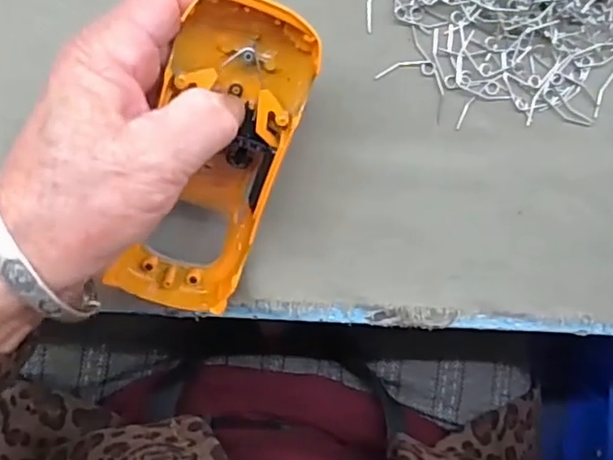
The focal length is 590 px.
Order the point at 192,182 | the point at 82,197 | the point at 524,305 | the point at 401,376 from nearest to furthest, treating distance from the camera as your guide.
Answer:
the point at 82,197
the point at 192,182
the point at 524,305
the point at 401,376

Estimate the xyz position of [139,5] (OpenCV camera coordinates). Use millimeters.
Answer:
(-57, -77, 203)

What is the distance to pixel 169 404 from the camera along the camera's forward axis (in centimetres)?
33.7

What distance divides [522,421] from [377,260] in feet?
0.67

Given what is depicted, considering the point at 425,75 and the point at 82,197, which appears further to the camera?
the point at 425,75

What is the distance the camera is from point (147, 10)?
204mm

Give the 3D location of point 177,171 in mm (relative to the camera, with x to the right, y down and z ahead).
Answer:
(-42, -19, 197)

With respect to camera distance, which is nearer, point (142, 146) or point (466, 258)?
point (142, 146)

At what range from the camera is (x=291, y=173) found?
27.8 centimetres

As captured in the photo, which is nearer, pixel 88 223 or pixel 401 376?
pixel 88 223

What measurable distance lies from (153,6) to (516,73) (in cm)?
16.7

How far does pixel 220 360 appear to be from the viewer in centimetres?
38.7

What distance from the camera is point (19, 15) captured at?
266 mm

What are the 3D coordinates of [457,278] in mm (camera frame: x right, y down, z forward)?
(75, 24, 287)

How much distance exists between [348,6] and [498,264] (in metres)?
0.14

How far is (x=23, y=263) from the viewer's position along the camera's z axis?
0.19m

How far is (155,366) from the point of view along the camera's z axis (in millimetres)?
404

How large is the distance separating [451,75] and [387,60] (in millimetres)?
31

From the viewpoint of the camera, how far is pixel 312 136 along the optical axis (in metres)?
0.28

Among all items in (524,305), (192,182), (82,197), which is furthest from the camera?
(524,305)

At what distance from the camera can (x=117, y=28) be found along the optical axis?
0.20 m

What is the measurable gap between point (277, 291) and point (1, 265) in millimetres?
122

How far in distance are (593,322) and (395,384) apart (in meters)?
0.15
